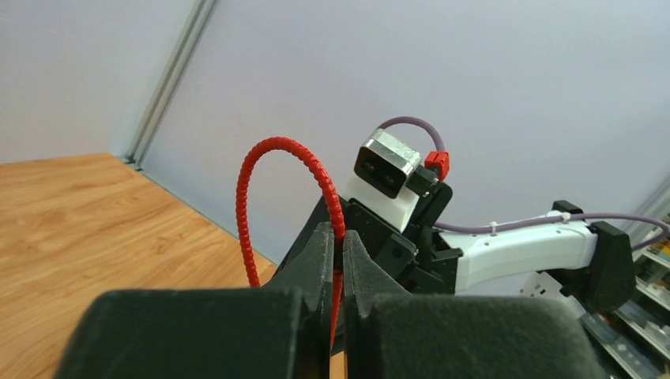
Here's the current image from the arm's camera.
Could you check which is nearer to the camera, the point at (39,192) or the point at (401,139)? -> the point at (39,192)
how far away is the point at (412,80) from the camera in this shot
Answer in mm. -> 719 millimetres
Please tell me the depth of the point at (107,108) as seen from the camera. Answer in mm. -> 686 millimetres
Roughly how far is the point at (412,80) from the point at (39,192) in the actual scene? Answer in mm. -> 702 millimetres
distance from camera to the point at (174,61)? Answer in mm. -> 761 millimetres
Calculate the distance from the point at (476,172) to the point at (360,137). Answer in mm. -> 264 millimetres
